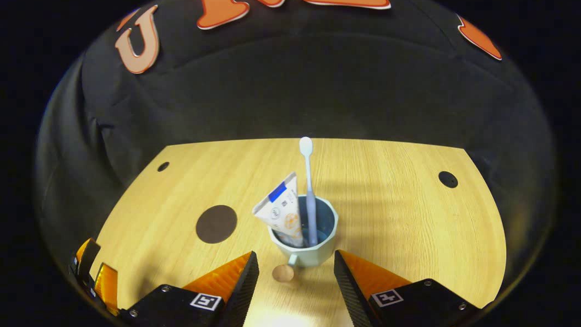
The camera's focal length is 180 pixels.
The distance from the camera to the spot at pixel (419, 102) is 285 mm.
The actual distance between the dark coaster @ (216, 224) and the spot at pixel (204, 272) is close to 107 mm.
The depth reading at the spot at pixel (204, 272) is 209 mm.
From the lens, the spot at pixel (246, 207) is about 316 mm away.
